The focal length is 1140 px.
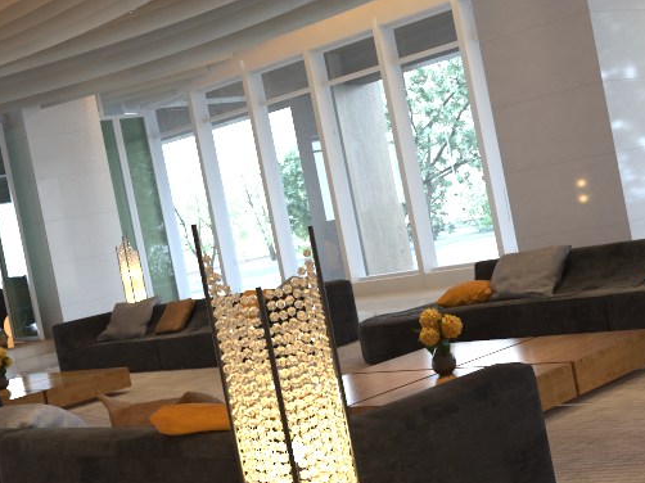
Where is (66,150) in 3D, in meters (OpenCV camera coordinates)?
(-3.77, -1.34, 17.15)

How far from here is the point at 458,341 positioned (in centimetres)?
810

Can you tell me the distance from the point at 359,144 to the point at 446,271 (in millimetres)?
2315

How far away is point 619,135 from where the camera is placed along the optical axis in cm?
983

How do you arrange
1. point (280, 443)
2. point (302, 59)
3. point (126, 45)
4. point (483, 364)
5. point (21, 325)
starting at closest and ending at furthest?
point (280, 443), point (483, 364), point (126, 45), point (302, 59), point (21, 325)

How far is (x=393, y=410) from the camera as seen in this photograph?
322cm

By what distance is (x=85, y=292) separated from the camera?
1709cm

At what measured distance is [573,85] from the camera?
996 centimetres

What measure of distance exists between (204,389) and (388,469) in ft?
19.9

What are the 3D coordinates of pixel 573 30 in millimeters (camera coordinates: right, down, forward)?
(2209, -1860, 9875)

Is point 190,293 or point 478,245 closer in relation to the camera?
point 478,245

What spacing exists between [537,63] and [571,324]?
342 centimetres

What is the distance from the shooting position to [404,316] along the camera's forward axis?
841 cm

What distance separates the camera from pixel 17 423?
187 inches

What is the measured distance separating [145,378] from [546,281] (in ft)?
14.1

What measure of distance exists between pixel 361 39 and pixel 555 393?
10516 mm

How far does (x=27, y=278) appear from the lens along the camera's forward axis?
16.9 m

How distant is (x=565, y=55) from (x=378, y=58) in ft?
17.0

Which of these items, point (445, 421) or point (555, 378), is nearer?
point (445, 421)

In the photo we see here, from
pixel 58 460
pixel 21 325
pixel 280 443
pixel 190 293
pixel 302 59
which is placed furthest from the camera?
pixel 190 293

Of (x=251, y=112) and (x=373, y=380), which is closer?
(x=373, y=380)

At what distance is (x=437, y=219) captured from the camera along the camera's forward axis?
14.9 metres

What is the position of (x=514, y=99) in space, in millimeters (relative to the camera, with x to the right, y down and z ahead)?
(1780, -1316, 10448)
